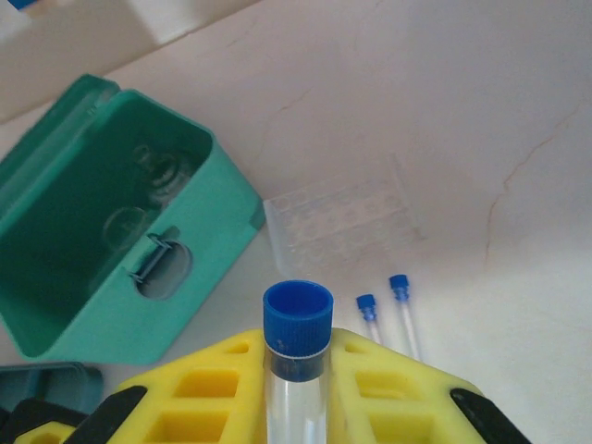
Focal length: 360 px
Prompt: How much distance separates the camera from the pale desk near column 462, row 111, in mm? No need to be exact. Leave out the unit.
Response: 365

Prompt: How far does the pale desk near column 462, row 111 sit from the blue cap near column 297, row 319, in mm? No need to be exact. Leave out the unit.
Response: 362

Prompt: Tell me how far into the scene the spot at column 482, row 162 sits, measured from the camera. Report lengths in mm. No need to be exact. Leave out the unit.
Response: 337

